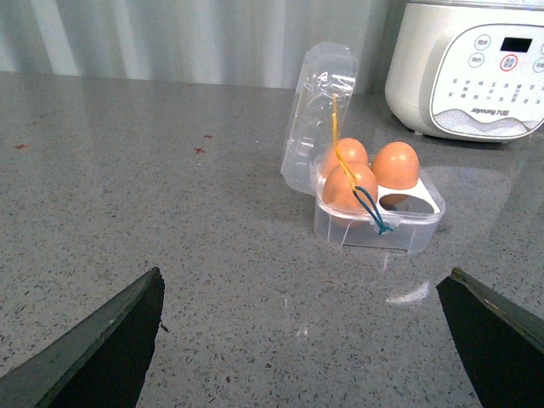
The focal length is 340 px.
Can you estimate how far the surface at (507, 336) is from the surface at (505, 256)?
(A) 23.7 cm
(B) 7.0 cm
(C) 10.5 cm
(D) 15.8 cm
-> (A)
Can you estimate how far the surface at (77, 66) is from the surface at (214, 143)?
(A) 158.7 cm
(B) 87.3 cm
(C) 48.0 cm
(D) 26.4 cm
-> (C)
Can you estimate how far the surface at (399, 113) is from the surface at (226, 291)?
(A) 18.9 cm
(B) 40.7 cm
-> (B)
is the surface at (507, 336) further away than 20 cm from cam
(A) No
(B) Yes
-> (A)
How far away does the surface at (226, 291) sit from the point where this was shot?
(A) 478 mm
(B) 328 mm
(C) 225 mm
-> (C)
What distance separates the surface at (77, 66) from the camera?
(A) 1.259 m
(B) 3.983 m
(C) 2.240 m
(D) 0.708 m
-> (D)
